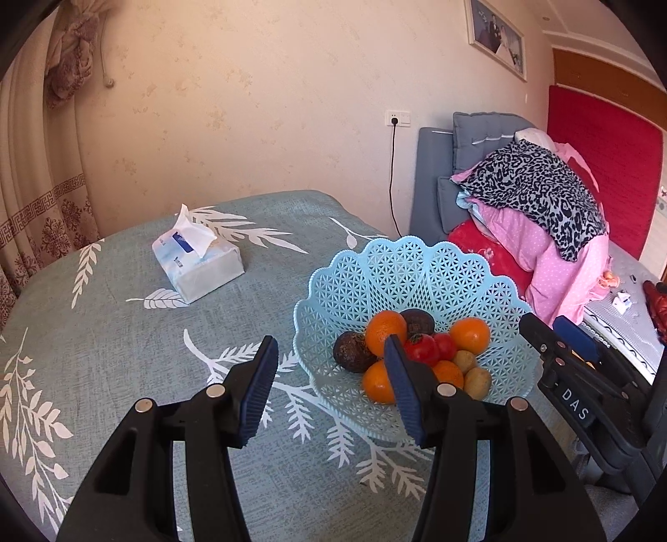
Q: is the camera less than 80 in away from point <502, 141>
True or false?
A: True
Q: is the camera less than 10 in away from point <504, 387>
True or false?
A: True
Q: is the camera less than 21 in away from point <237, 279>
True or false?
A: True
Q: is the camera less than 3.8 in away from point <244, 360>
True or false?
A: False
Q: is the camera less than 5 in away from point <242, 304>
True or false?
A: False
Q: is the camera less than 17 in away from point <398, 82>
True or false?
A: False
